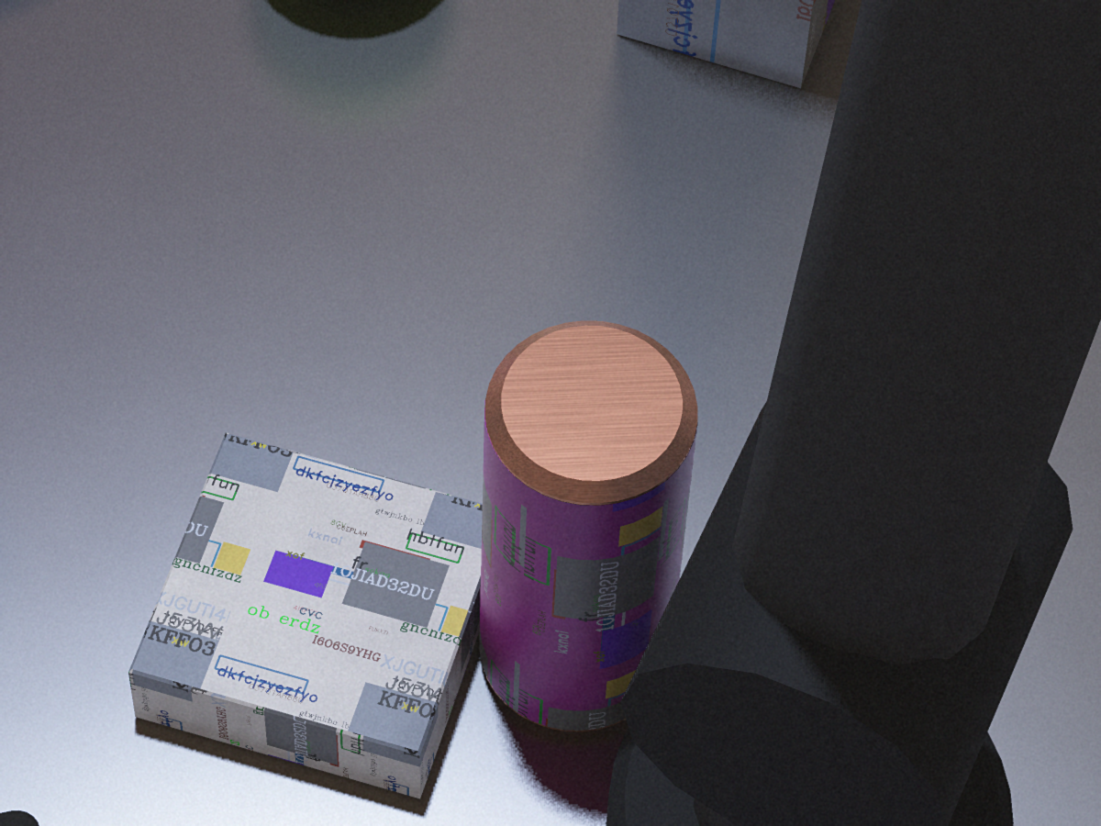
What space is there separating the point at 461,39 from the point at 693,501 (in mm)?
176

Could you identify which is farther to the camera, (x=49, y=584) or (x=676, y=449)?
(x=49, y=584)

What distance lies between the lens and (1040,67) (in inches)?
25.73

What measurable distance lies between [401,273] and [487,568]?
0.496 ft

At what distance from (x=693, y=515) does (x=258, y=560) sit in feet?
0.421

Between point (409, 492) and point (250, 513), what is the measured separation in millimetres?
44

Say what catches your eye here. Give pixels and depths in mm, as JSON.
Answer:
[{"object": "box", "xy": [316, 616], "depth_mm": 1022}]

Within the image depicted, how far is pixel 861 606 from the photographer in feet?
2.726

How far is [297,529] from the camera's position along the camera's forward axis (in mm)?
1036

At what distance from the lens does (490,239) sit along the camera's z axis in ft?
3.677

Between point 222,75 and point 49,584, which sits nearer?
point 49,584

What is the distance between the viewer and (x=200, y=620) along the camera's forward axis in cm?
102.1

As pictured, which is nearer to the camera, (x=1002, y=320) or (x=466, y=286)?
(x=1002, y=320)

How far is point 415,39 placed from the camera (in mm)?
1158

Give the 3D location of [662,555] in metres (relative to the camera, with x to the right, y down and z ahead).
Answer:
(0.029, 0.036, 0.966)

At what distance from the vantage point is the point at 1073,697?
1047 mm

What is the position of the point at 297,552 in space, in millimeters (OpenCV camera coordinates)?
(-69, 38, 1032)

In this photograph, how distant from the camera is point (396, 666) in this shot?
3.330ft
